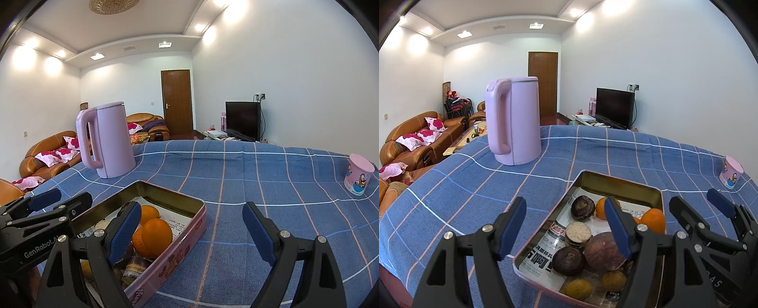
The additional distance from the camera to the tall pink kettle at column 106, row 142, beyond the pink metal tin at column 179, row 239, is 204 mm.
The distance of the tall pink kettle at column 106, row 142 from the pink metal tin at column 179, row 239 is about 333 mm.
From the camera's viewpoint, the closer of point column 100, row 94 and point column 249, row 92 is point column 249, row 92.
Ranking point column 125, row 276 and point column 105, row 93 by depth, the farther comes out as point column 105, row 93.
